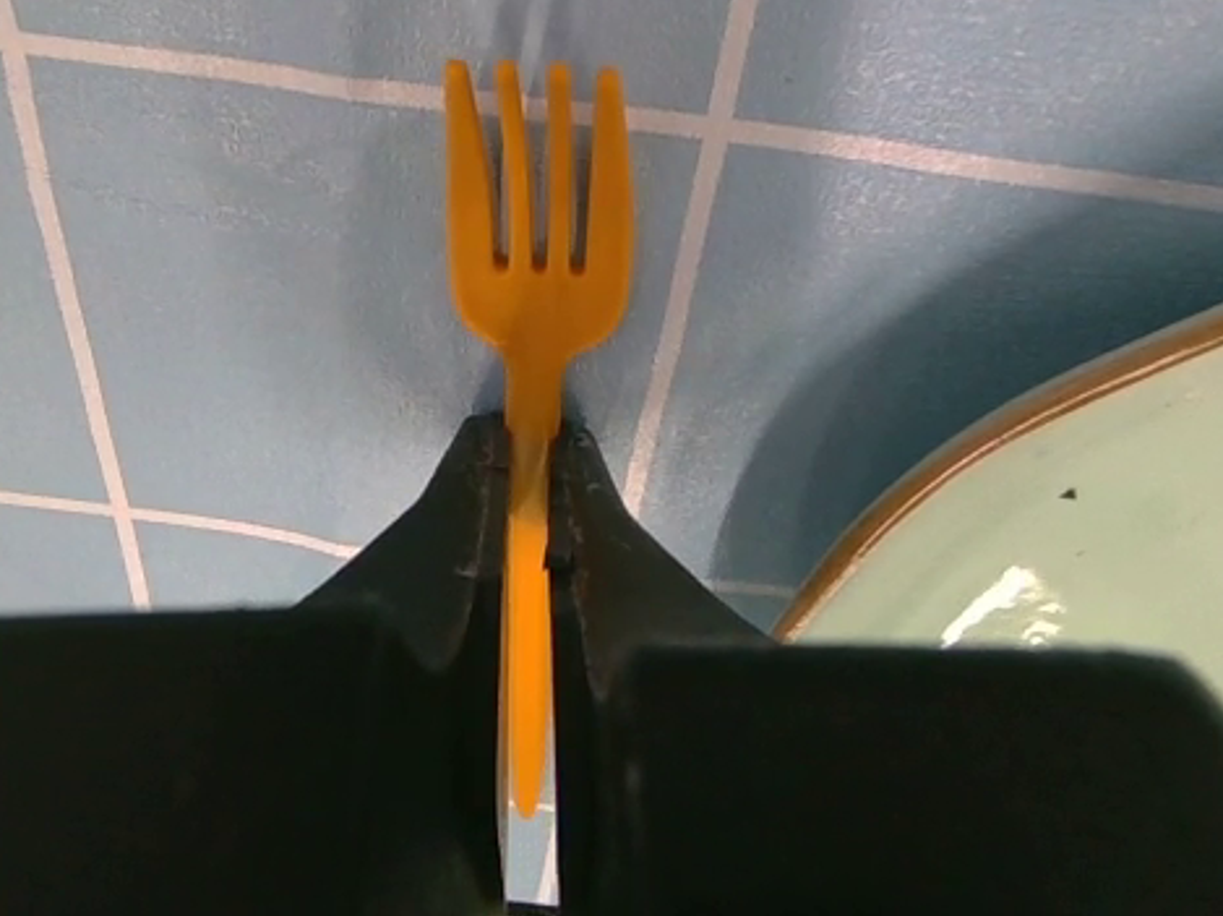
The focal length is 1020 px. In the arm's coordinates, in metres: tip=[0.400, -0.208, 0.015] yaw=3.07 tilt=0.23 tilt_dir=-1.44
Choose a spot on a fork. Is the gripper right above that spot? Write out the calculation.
Fork: at (535, 309)
Spot straight below the gripper: (536, 448)
Error right in the image: about 0.000 m
Error up in the image: about 0.029 m
Image right, in the arm's axes = (cos(yaw), sin(yaw)) = (cos(3.07), sin(3.07)) = (-0.997, 0.072)
Image up, in the arm's axes = (-sin(yaw), cos(yaw)) = (-0.072, -0.997)
Move = error right * image right + error up * image up = 0.000 * (-0.997, 0.072) + 0.029 * (-0.072, -0.997) = (-0.002, -0.029) m
Goal = tip + move = (0.400, -0.208) + (-0.002, -0.029) = (0.398, -0.237) m
Length of the move = sqrt((-0.002)^2 + (-0.029)^2) = 0.029 m
Lined up (within 0.02 m)? 0.029 >= 0.02, so no
